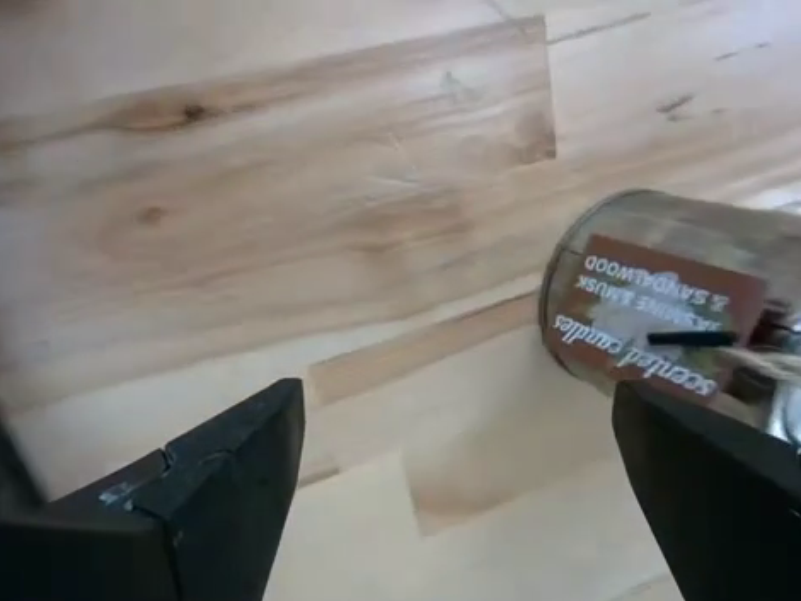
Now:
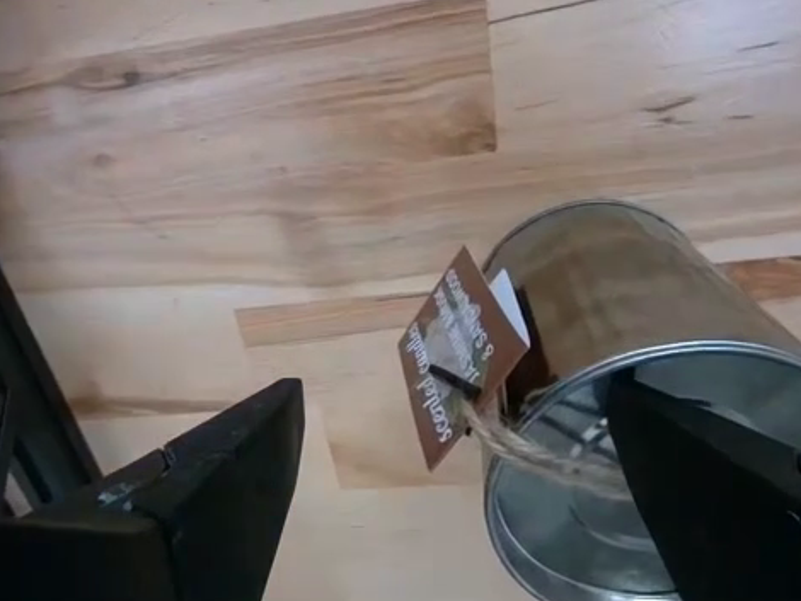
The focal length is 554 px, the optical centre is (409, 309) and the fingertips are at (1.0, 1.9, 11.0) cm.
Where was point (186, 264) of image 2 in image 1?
[252, 324]
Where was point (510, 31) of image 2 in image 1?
[564, 50]
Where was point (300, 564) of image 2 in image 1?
out of view
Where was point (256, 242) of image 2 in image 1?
[337, 282]
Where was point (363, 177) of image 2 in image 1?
[443, 197]
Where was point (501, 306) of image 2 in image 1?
[706, 263]
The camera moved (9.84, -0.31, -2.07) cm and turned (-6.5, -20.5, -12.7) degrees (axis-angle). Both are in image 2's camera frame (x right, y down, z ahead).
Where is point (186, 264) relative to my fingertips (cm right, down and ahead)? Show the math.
In image 1: (252, 324)
Lens distortion: small
Without the rotation = (252, 324) rotated by (6.5, 20.5, 12.7) degrees = (460, 249)
Disparity in x = 460 − 186 = 274 px
Pixels from centre = 460 − 409 = 51 px
Depth = (focal length × move right − pixels from centre × move ahead) ÷ disparity = (554 × 9.84 − 51 × (-2.07)) ÷ 274 = (5451.36 − (-105.57)) ÷ 274 = 5556.93 ÷ 274 = 20.3 cm
Right of the camera = (x − centre x) × depth ÷ focal length = (186 − 409) × 20.3 ÷ 554 = -8.2 cm
Down from the camera = (y − centre y) × depth ÷ focal length = (264 − 309) × 20.3 ÷ 554 = -1.6 cm
Offset = (right, down, depth) − fingertips = (-8.2, -1.6, 20.3) − (1.0, 1.9, 11.0) = (-9.2, -3.5, 9.3) cm
Would the fingertips close on that exact spot? no
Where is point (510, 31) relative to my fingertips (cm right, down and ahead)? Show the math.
In image 1: (564, 50)
Lens distortion: small
Without the rotation = (564, 50) rotated by (6.5, 20.5, 12.7) degrees = (918, -22)
Disparity in x = 918 − 510 = 408 px
Pixels from centre = 918 − 409 = 509 px
Depth = (focal length × move right − pixels from centre × move ahead) ÷ disparity = (554 × 9.84 − 509 × (-2.07)) ÷ 408 = (5451.36 − (-1053.63)) ÷ 408 = 6504.99 ÷ 408 = 15.9 cm
Right of the camera = (x − centre x) × depth ÷ focal length = (510 − 409) × 15.9 ÷ 554 = 2.9 cm
Down from the camera = (y − centre y) × depth ÷ focal length = (31 − 309) × 15.9 ÷ 554 = -8.0 cm
Offset = (right, down, depth) − fingertips = (2.9, -8.0, 15.9) − (1.0, 1.9, 11.0) = (1.9, -9.9, 4.9) cm
Would the fingertips close on that exact spot? no
